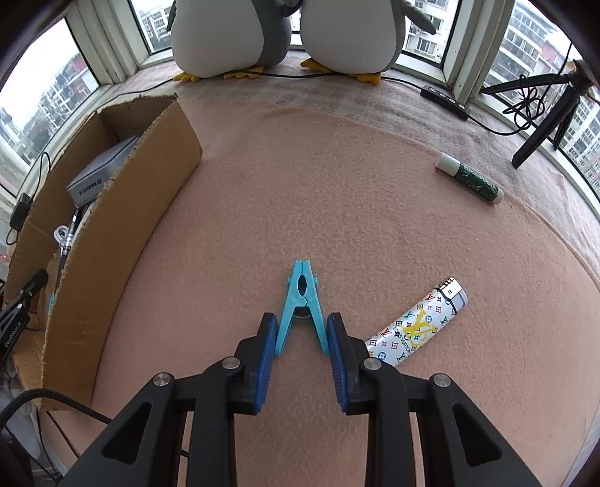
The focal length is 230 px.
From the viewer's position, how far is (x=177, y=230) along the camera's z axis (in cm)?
15.5

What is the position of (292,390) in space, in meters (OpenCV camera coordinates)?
(-0.005, 0.075, 0.119)

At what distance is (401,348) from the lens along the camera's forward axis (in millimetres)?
115

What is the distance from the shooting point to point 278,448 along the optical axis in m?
0.107

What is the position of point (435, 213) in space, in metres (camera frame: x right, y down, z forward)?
(0.101, -0.035, 0.152)

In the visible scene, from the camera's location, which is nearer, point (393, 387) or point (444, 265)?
point (393, 387)

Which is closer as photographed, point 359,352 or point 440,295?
point 359,352

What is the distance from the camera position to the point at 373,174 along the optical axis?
0.164m

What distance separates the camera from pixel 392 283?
13.7 cm

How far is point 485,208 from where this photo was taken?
153 millimetres

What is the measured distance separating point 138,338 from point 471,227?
0.877 feet

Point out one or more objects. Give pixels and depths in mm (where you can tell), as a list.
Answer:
- black remote [444,96]: 197 mm
- blue clothespin [302,296]: 127 mm
- green glue stick [470,177]: 149 mm
- patterned lighter [416,327]: 117 mm
- tripod [552,121]
- box [124,209]: 113 mm

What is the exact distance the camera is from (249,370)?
76 mm

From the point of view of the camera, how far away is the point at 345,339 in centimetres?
9.4

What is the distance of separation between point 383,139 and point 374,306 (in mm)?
146

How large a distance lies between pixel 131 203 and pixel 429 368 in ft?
0.714

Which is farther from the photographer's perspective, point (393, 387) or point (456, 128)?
point (456, 128)

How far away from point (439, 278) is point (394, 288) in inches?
1.41
